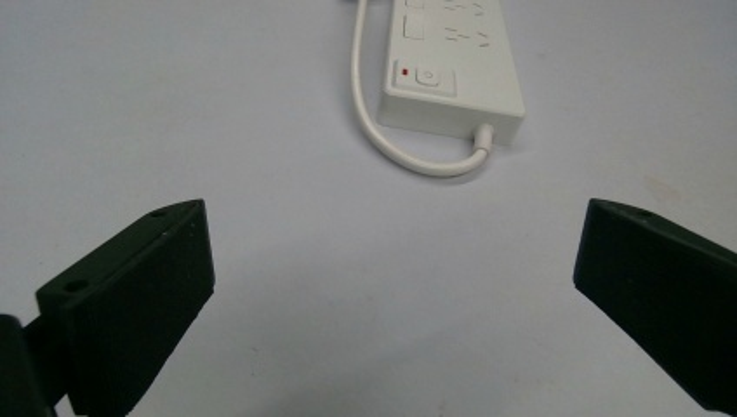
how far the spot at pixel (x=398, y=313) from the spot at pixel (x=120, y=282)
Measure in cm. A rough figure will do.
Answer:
Looks like 12 centimeters.
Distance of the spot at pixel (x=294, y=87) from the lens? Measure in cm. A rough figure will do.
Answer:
25 centimeters.
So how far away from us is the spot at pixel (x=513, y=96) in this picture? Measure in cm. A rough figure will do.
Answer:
It's 23 centimeters away.
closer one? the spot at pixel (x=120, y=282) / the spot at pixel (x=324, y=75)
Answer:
Should be the spot at pixel (x=120, y=282).
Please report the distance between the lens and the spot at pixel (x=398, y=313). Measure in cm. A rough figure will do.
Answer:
Close to 16 centimeters.
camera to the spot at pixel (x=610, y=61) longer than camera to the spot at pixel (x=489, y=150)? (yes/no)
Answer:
Yes
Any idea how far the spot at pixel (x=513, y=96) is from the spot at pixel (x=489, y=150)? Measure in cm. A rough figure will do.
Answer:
4 centimeters
